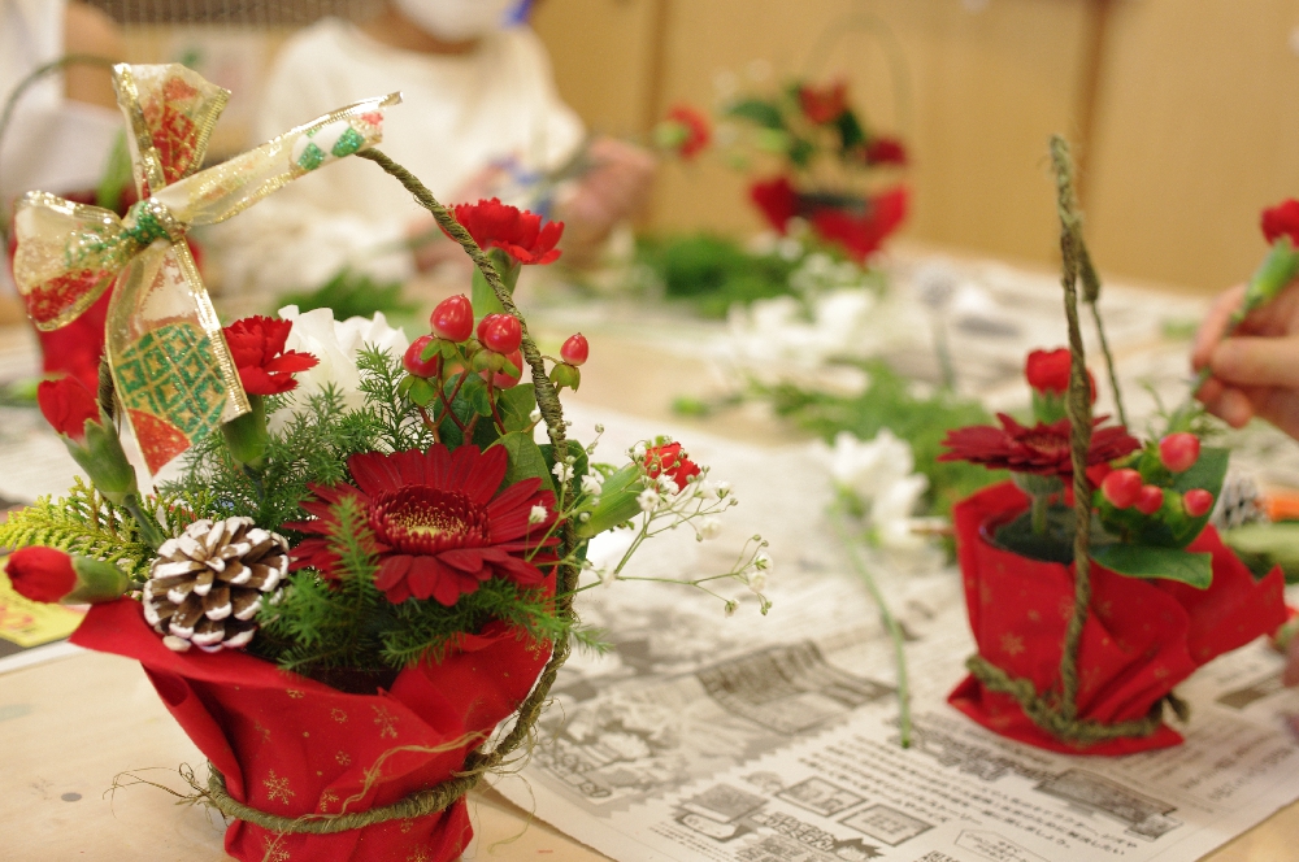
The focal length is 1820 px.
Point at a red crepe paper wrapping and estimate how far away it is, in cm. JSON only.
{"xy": [1112, 627], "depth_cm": 71.0}
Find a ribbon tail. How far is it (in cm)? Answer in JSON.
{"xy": [169, 356], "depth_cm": 57.2}
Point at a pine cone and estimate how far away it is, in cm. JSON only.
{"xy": [213, 583], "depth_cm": 54.8}
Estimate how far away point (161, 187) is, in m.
0.588
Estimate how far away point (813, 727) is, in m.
0.746
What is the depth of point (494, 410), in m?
0.598
